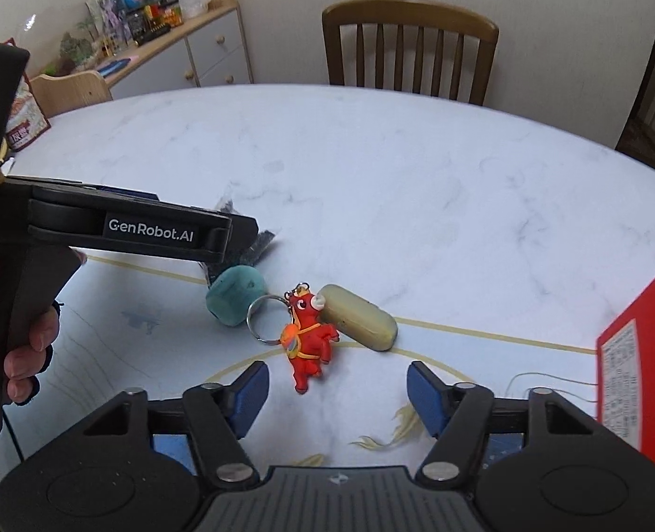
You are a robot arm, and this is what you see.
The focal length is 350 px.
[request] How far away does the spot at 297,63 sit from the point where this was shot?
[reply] 992 mm
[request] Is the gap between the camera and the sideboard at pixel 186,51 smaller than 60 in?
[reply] Yes
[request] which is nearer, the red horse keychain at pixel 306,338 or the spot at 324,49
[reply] The red horse keychain at pixel 306,338
